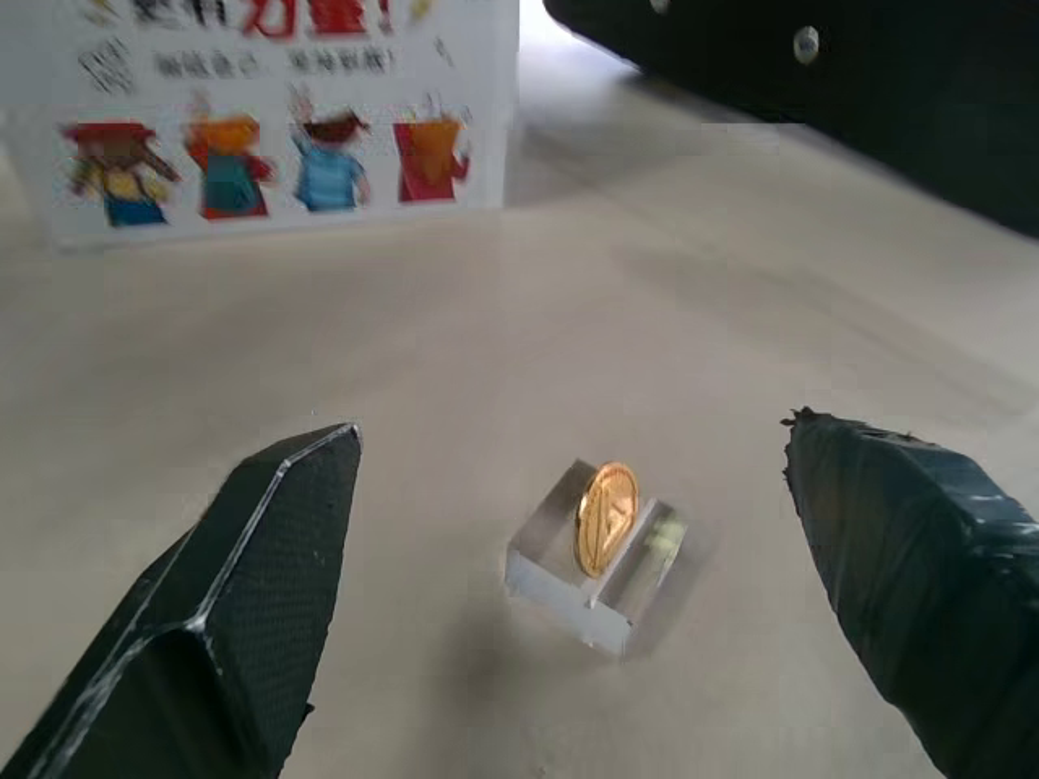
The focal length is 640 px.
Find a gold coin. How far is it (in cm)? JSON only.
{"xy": [607, 510], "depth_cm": 13.8}
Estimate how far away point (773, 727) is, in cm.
12.0
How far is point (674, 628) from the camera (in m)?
0.14
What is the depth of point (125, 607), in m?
0.06
